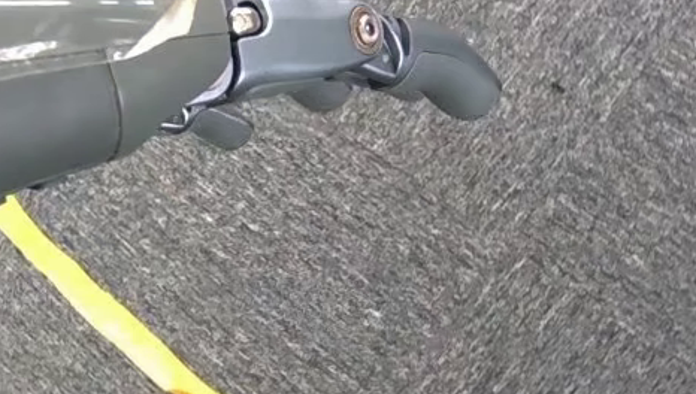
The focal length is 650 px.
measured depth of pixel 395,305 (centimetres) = 76.9
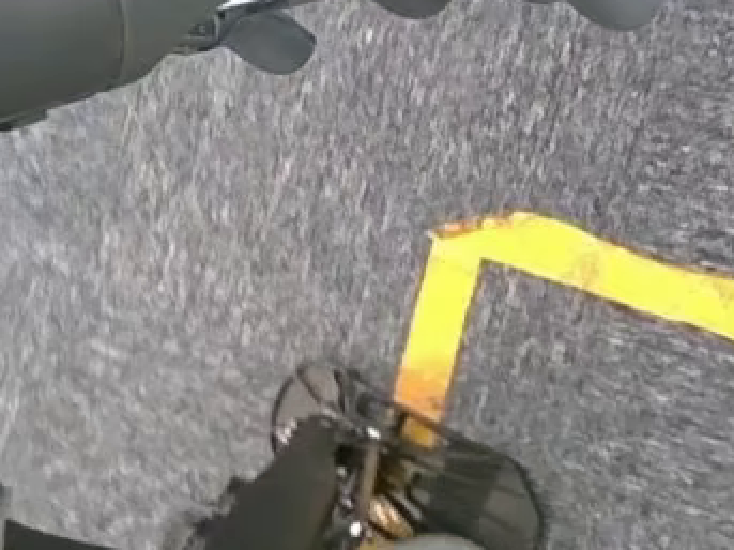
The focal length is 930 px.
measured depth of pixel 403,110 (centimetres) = 81.2
